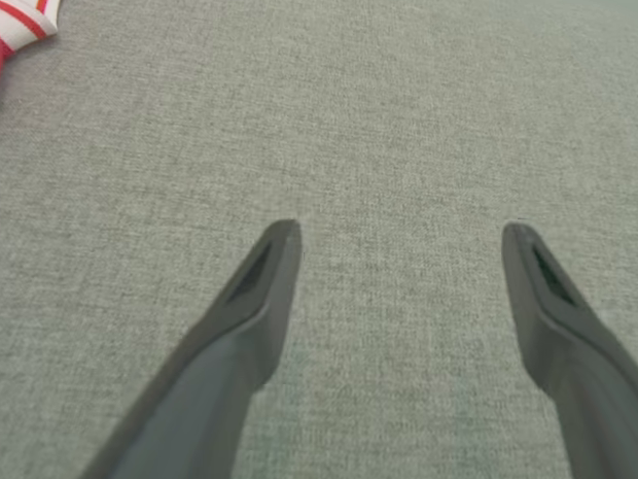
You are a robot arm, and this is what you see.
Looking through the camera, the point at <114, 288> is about 14.5 cm away.
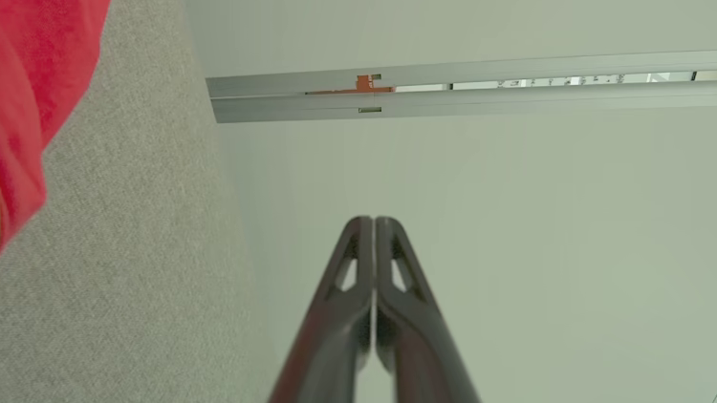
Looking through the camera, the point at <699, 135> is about 68.7 cm away.
